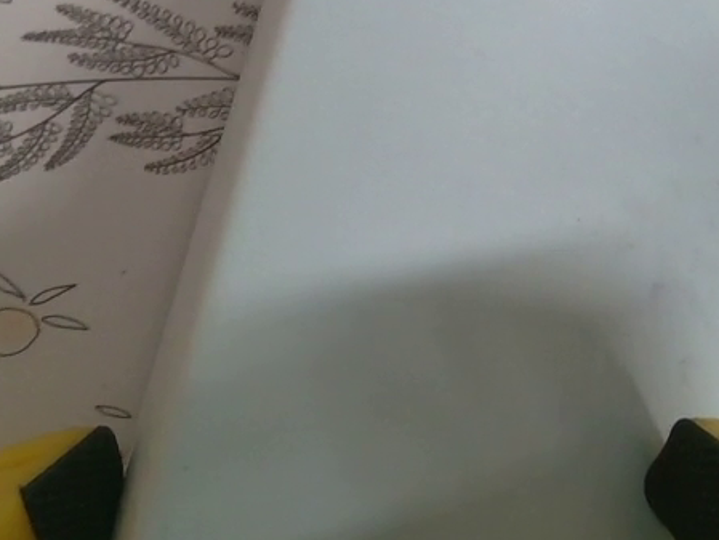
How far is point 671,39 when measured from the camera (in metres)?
0.114

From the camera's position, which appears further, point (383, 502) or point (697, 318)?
point (697, 318)

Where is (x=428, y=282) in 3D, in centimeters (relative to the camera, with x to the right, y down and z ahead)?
(1.0, 0.2, 8.6)

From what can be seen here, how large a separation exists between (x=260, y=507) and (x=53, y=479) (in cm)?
2.7

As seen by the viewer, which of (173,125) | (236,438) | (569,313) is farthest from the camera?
(173,125)

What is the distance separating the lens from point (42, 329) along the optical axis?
10.6 cm

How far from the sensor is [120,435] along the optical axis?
10.9cm

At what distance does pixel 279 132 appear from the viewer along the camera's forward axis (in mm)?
83

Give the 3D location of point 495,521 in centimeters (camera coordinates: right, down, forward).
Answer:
(1.9, 3.4, 8.7)

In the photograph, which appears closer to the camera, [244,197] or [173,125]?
[244,197]

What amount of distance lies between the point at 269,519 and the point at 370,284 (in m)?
0.031

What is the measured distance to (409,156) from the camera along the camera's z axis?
8.9 cm

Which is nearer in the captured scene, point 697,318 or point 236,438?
point 236,438

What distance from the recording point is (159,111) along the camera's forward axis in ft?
0.380

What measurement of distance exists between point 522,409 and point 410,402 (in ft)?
0.061

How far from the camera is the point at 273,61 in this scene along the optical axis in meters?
0.085

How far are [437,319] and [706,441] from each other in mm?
39

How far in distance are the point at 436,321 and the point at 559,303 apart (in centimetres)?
2.2

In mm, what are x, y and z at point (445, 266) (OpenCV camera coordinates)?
(12, -1, 88)

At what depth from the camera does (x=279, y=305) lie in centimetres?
7.9

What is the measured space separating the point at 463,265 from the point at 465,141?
1.9 centimetres

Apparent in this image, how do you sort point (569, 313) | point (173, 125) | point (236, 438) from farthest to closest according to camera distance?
point (173, 125) → point (569, 313) → point (236, 438)

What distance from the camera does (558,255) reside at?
96 mm
